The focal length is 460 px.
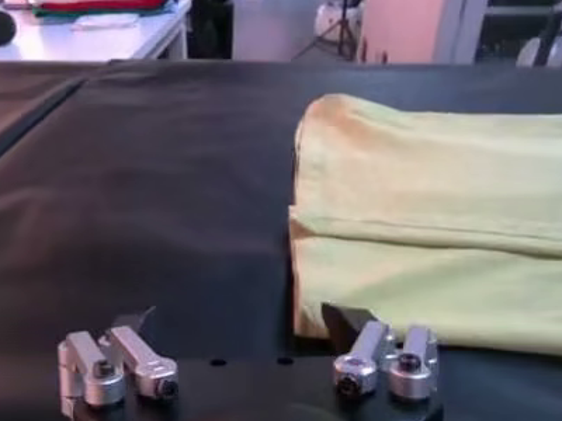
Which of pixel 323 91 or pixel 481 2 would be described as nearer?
pixel 323 91

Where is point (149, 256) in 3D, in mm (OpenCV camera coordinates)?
(-87, 30, 296)

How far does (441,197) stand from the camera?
370mm

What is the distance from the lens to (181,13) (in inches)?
41.51

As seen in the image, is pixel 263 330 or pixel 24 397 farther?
pixel 263 330

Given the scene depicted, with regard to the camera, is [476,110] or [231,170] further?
[476,110]

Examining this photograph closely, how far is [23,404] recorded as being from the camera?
0.657 ft

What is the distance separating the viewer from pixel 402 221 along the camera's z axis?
13.42 inches

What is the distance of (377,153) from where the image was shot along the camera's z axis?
0.429 m

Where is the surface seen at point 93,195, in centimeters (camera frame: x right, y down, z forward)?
(-14.9, -1.2, 35.3)

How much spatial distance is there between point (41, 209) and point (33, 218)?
1.3cm

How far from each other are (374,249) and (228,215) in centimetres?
10.6

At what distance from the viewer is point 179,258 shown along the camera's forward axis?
29.7 centimetres

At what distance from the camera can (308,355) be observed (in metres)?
0.241

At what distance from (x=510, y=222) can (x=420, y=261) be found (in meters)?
0.087

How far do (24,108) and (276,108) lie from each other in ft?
0.940

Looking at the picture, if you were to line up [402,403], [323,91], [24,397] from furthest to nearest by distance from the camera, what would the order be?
[323,91]
[24,397]
[402,403]

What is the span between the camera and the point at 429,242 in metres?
0.321

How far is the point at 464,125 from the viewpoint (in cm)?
48.3

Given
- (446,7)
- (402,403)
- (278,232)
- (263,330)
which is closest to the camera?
(402,403)

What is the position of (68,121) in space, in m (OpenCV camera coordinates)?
(-0.228, -0.096, 0.470)

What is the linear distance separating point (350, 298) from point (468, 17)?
1.165m

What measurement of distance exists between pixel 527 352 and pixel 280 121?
31.5cm
